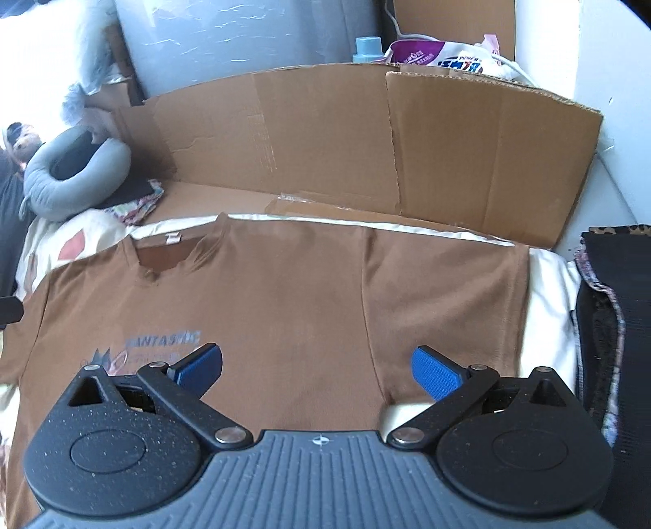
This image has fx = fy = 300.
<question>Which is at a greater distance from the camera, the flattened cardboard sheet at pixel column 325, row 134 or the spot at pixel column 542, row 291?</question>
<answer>flattened cardboard sheet at pixel column 325, row 134</answer>
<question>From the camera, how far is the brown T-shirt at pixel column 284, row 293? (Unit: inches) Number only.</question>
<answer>13.6</answer>
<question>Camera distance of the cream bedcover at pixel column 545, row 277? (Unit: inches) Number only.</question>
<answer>11.5</answer>
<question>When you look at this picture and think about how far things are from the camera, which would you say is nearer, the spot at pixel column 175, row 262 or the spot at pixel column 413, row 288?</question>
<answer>spot at pixel column 413, row 288</answer>
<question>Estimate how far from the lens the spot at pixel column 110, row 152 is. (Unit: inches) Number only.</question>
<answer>19.9</answer>
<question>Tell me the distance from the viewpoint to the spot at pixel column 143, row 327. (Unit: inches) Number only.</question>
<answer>13.5</answer>
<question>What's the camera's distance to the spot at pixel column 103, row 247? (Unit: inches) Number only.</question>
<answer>18.1</answer>
